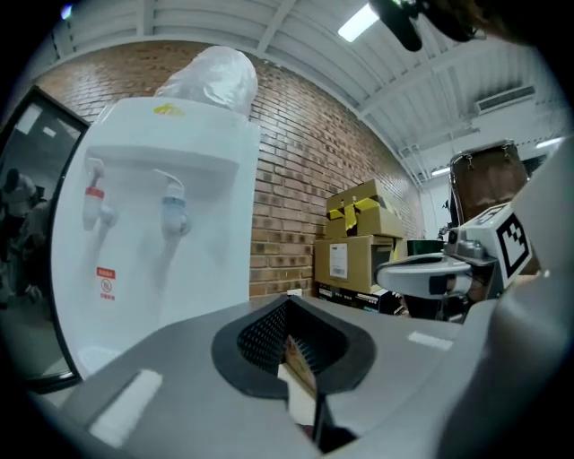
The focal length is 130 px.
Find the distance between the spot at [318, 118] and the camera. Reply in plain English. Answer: 38.1 inches, roughly.
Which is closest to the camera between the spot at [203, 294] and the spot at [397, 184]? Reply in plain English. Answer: Closer: the spot at [203, 294]
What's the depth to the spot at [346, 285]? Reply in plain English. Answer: Its depth is about 20.6 inches.
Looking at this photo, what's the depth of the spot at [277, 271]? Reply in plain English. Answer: It's about 24.8 inches away.
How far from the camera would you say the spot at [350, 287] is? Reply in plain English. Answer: Roughly 20.0 inches from the viewpoint.
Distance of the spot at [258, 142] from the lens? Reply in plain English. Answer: I'd say 7.6 inches.
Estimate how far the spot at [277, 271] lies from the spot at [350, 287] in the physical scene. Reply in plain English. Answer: About 13.2 inches, straight-line.
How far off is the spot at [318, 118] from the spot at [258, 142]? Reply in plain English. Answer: roughly 46.4 inches
